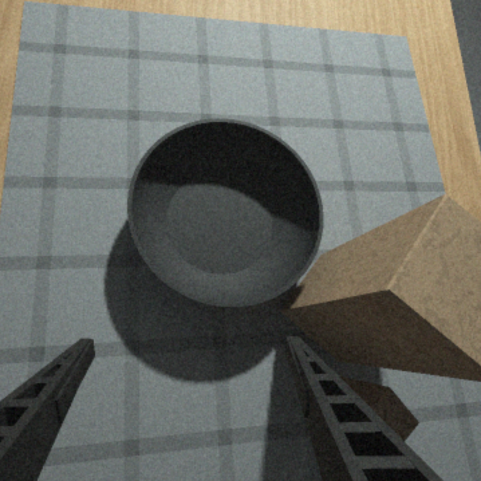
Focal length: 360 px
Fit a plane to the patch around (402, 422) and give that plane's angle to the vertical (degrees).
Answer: 90
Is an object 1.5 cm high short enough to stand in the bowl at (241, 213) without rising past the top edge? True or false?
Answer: True.
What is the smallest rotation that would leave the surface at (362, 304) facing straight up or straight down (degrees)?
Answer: 90
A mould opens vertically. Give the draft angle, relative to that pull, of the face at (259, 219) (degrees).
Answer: 90
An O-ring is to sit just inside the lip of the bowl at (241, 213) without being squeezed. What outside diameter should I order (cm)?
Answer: 11.0
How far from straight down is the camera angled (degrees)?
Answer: 20
